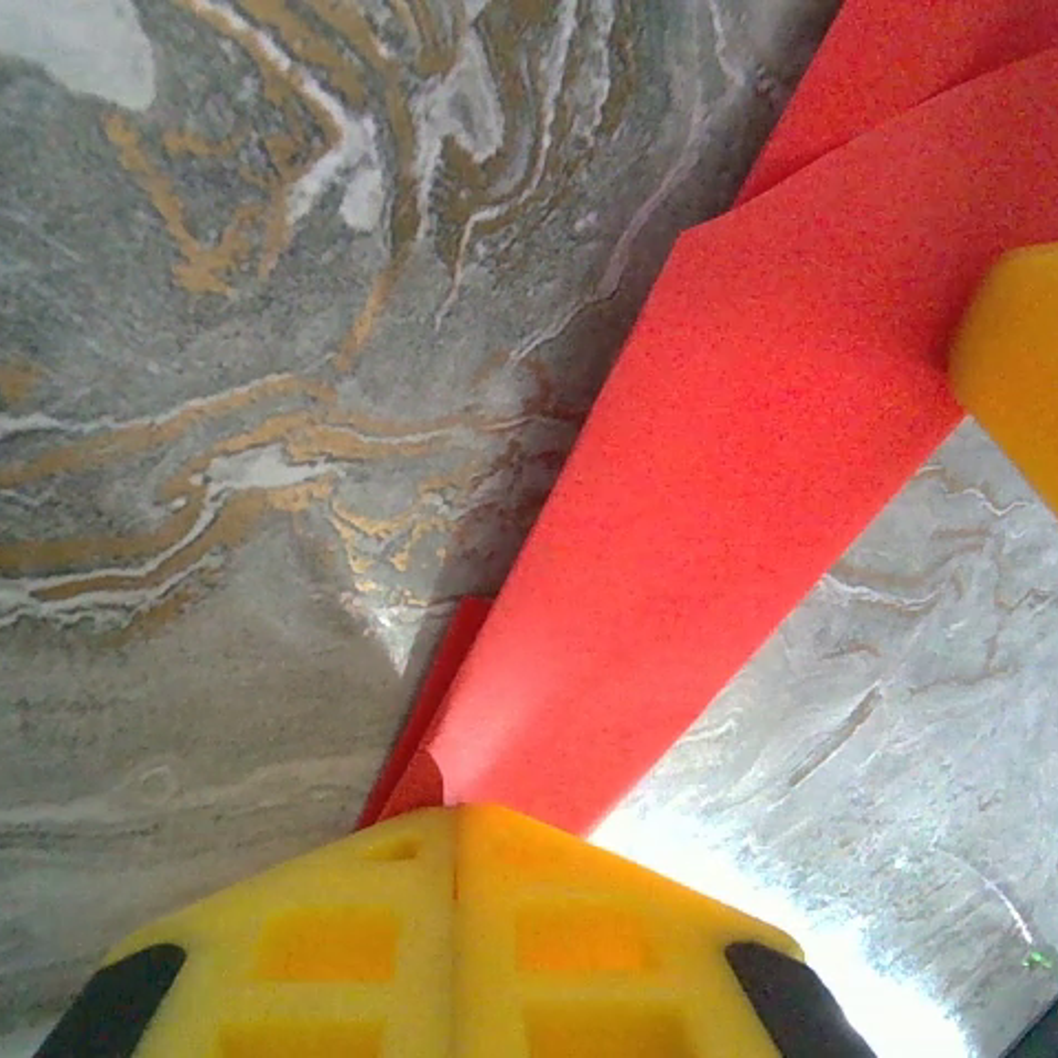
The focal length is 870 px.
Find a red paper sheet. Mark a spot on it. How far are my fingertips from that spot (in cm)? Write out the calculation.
Where the fingertips would meet: at (448, 855), depth ≈ 9.3 cm
Red paper sheet: at (774, 395), depth ≈ 9.0 cm
Ahead = object depth − fingertip depth = 9.0 − 9.3 = -0.3 cm
Right of the fingertips ≈ 3.4 cm
Down from the fingertips ≈ -4.9 cm
Straight-line distance = √(ahead² + right² + down²) = √((-0.3)² + 3.4² + (-4.9)²) = 6.0 cm
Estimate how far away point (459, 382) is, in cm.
7.5
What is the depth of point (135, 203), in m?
0.056
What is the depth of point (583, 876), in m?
0.073
